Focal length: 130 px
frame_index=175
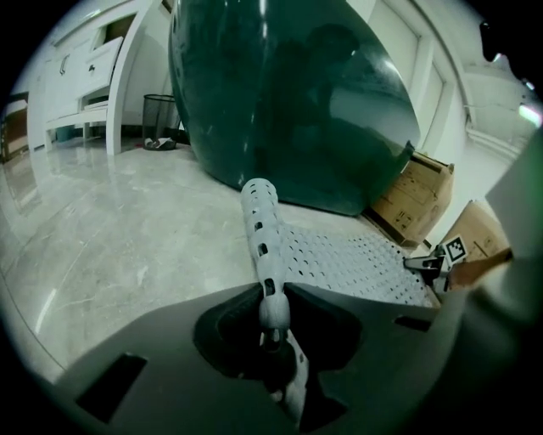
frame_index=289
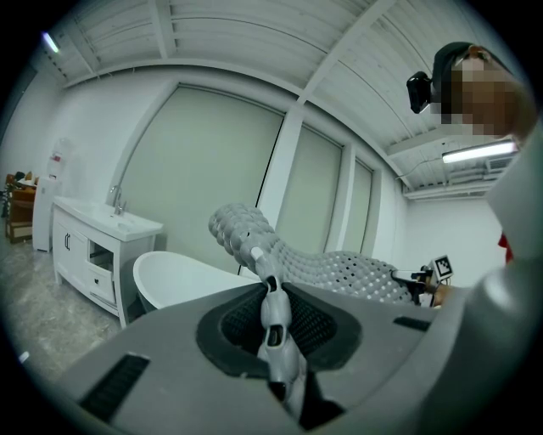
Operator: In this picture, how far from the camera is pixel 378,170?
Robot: The camera is 179.7 cm from pixel 378,170.
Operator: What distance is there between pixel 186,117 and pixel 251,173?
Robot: Estimated: 103.1 cm.
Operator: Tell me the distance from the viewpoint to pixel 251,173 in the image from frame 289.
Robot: Around 130.2 cm.
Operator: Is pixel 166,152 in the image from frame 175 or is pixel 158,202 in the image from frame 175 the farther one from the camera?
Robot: Probably pixel 166,152 in the image from frame 175.
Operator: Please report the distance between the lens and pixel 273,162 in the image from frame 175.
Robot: Roughly 30.7 cm from the viewpoint.
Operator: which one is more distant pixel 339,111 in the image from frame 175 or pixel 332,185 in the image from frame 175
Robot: Pixel 332,185 in the image from frame 175 is the farther one.
